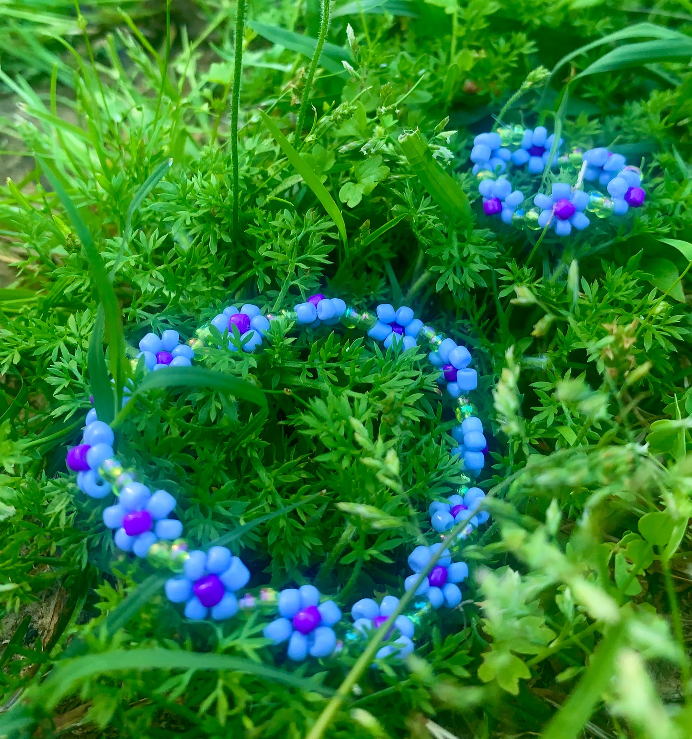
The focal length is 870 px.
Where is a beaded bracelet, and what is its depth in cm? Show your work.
Pixel: (223, 568)
Opposite edges: (78, 486), (483, 497)
Size in pixels = √((483 − 78)² + (497 − 486)²) = 405 px
Actual size ≈ 6.0 cm
Distance = focal length × actual size ÷ size in pixels = 870 × 6.0 ÷ 405 = 12.9 cm
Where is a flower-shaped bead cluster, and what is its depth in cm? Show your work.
Pixel: (209, 584)
Opposite edges: (172, 602), (242, 562)
Size in pixels = √((242 − 172)² + (602 − 562)²) = 81 px
Actual size ≈ 1.2 cm
Distance = focal length × actual size ÷ size in pixels = 870 × 1.2 ÷ 81 = 12.9 cm
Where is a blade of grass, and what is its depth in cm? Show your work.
Pixel: (308, 177)
Opposite edges: (261, 111), (346, 254)
Size in pixels = √((346 − 261)² + (254 − 111)²) = 166 px
Actual size ≈ 2.8 cm
Distance = focal length × actual size ÷ size in pixels = 870 × 2.8 ÷ 166 = 14.7 cm
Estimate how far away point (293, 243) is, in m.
0.153
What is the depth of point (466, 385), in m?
0.153
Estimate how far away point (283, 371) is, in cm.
14.8
